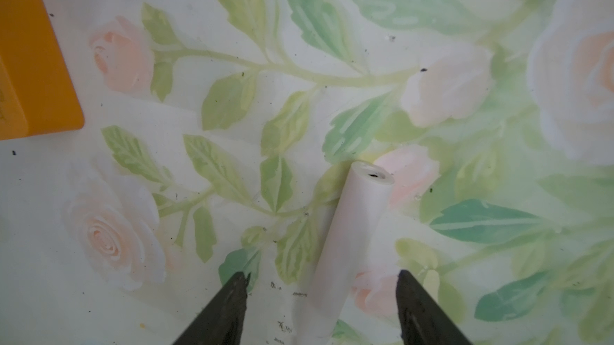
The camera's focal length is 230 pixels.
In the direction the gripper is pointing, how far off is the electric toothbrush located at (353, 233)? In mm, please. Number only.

33

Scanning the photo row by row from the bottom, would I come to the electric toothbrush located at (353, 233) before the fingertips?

no

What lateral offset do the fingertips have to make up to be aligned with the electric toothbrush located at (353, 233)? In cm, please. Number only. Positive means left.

-1.6

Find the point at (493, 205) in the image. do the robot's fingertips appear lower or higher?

lower

